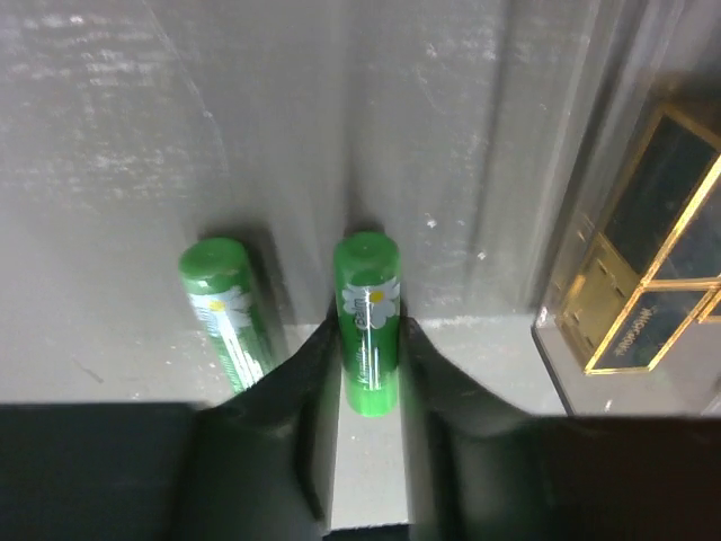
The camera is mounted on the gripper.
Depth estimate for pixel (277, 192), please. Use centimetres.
roughly 11.5 cm
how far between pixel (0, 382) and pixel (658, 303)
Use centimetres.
roughly 21.2 cm
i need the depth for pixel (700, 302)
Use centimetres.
roughly 11.4 cm
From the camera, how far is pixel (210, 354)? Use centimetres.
roughly 15.4 cm
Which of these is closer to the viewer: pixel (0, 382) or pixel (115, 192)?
pixel (115, 192)
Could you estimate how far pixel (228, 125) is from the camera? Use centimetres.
roughly 10.2 cm
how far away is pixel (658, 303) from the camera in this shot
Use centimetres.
roughly 11.3 cm
